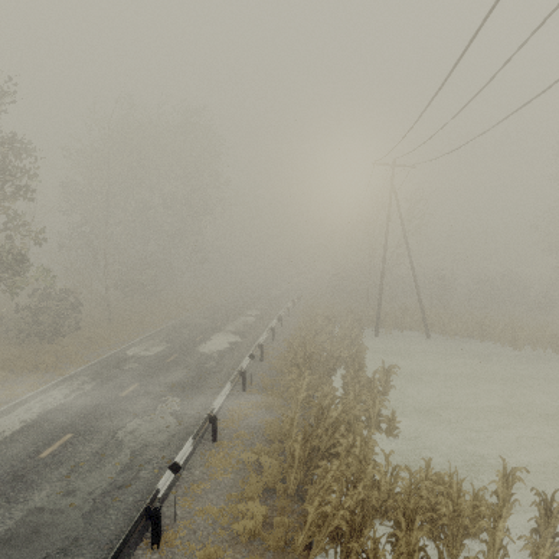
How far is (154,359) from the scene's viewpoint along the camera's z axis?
77.6ft

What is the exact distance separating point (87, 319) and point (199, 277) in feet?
89.9

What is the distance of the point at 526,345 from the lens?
1196 inches

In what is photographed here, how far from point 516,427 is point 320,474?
10.4 meters

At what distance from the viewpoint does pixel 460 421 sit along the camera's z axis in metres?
17.8

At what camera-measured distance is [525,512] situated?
11448 millimetres

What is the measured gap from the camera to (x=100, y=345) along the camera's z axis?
27.8 meters

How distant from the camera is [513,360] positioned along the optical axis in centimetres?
2652

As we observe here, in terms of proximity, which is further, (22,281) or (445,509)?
(22,281)

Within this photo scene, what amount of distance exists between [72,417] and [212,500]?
7069 mm

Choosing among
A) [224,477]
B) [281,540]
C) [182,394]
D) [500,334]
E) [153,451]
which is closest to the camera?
[281,540]

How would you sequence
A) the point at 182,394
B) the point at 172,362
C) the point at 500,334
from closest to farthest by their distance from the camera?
1. the point at 182,394
2. the point at 172,362
3. the point at 500,334

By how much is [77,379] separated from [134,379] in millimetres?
2449

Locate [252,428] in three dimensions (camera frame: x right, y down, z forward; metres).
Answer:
(-0.83, 5.10, 15.66)

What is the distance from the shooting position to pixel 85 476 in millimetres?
12071

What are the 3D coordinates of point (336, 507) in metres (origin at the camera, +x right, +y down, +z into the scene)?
(1.19, 4.69, 9.24)

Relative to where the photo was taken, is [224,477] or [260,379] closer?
[224,477]

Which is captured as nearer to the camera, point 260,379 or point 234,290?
point 260,379

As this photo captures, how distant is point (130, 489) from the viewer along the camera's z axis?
1152cm

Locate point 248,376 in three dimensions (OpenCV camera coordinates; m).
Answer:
(-1.35, 4.60, 21.65)

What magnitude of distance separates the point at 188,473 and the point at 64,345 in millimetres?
17143

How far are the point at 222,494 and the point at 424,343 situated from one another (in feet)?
74.2
